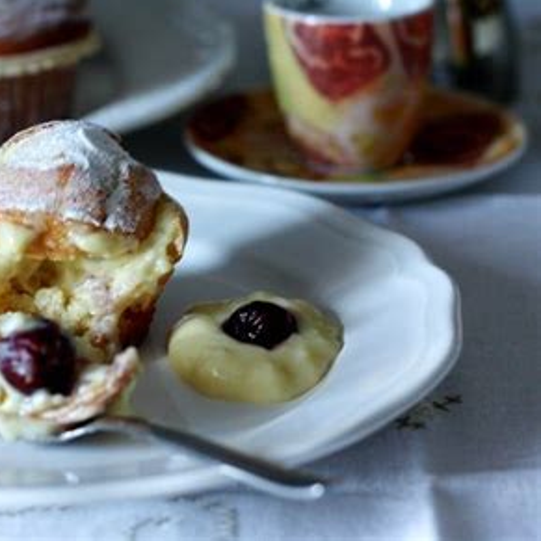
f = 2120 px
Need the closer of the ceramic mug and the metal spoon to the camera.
the metal spoon

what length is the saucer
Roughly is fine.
5 inches

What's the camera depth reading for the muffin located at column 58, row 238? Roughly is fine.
24 inches

